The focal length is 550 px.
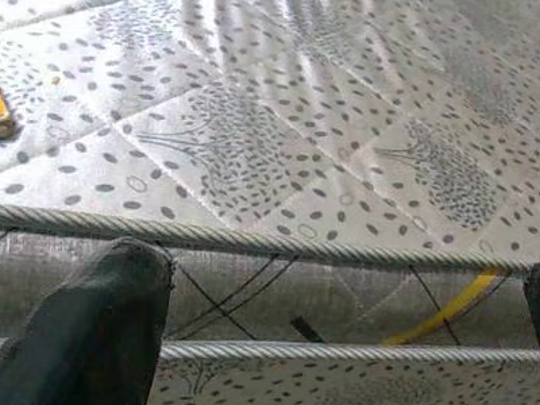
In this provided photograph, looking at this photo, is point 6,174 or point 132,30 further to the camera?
point 132,30

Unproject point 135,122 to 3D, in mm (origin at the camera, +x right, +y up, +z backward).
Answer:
(-81, 48, -343)

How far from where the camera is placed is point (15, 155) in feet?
0.989

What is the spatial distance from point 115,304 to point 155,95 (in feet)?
1.005

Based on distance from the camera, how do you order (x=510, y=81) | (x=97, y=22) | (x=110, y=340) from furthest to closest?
(x=510, y=81) → (x=97, y=22) → (x=110, y=340)

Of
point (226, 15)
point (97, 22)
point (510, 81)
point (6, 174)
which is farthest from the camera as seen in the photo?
point (510, 81)

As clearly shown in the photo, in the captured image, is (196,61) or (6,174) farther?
(196,61)

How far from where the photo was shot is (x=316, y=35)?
48.0cm

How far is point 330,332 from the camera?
1.116 ft

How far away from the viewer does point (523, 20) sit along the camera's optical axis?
67.6 centimetres

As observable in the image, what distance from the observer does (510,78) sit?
1.807ft

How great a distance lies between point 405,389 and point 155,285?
0.370 metres

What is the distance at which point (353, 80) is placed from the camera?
44.9cm

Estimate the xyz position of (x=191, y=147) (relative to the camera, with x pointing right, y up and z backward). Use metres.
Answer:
(-0.047, 0.032, -0.341)

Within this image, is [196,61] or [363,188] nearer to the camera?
[363,188]

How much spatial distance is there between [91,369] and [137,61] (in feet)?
1.128

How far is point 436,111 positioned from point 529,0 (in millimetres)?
405

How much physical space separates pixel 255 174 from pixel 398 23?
0.966 ft

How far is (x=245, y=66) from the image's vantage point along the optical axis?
0.416m

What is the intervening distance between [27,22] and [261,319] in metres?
0.248

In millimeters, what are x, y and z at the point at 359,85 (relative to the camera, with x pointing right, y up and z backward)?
(73, 93, -447)

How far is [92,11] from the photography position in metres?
0.409

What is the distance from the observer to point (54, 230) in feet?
0.915
